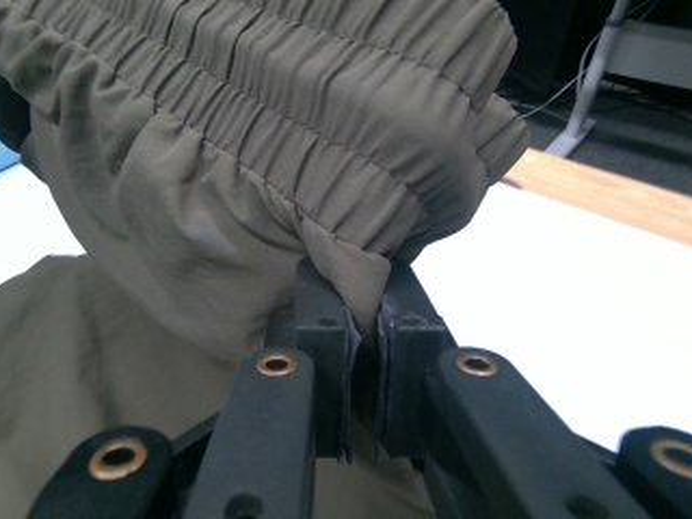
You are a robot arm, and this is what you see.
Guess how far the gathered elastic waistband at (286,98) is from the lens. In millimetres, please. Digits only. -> 96
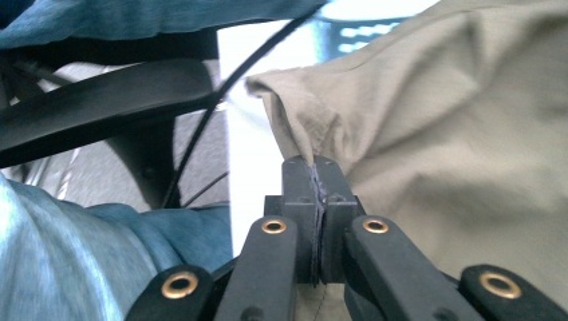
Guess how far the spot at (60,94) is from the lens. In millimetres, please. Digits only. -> 314
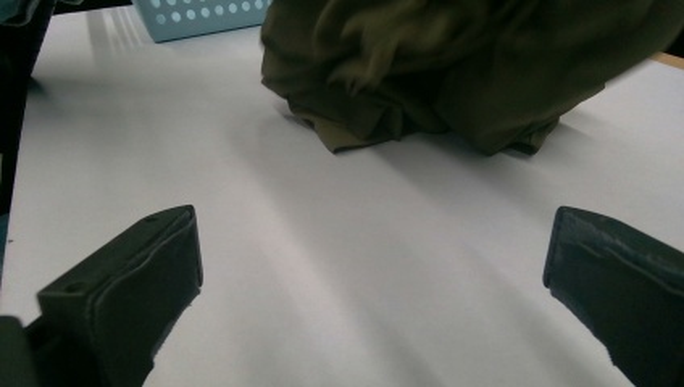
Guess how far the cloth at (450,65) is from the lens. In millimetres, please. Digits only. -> 200
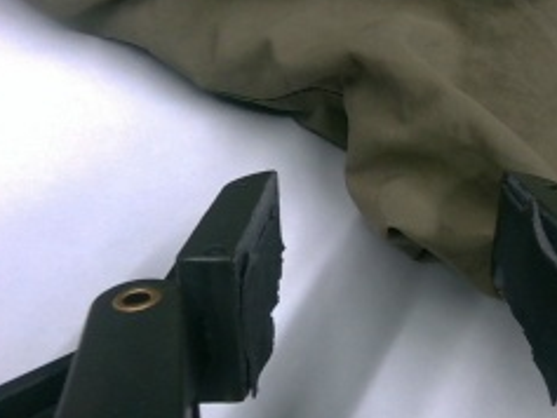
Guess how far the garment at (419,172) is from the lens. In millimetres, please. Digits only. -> 134
